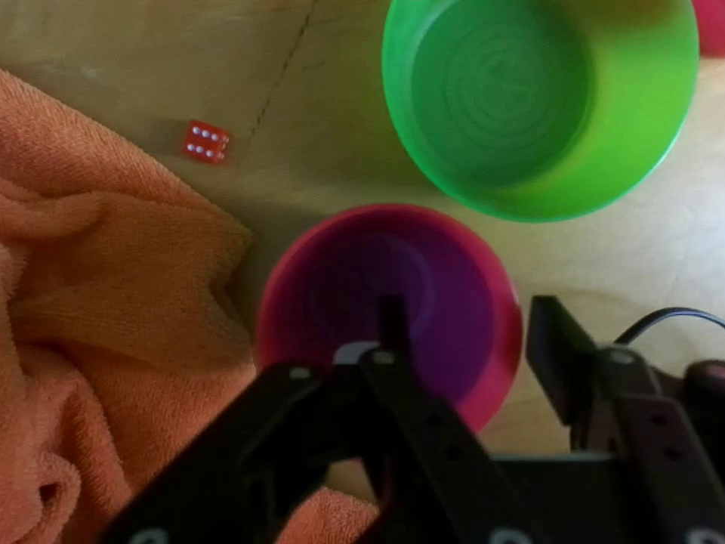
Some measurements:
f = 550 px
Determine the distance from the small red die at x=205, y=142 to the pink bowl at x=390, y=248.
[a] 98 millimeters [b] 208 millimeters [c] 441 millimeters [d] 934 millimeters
a
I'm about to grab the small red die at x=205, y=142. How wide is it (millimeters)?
16 millimeters.
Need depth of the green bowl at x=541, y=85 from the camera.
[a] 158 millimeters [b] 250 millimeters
b
